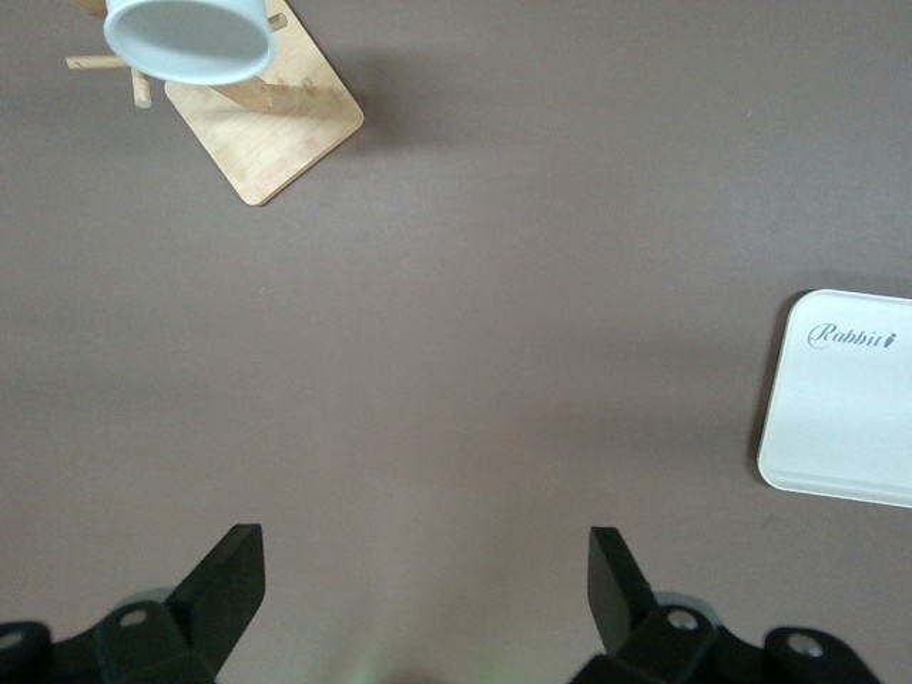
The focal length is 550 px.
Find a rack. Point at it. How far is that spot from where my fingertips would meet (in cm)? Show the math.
Where the fingertips would meet: pixel (425, 556), depth ≈ 16.4 cm
Rack: pixel (264, 136), depth ≈ 58.8 cm
Forward = object depth - fingertip depth = 58.8 - 16.4 = 42.4 cm
Right of the fingertips ≈ -20.0 cm
Down from the fingertips ≈ -28.9 cm
Distance = sqrt(forward^2 + right^2 + down^2) = sqrt(42.4^2 + (-20.0)^2 + (-28.9)^2) = 55.1 cm
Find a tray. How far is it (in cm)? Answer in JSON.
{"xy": [848, 406], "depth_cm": 59.0}
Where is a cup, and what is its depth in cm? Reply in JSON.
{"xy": [190, 36], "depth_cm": 33.3}
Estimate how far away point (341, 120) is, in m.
0.580
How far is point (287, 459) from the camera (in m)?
0.651
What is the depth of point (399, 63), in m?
0.574
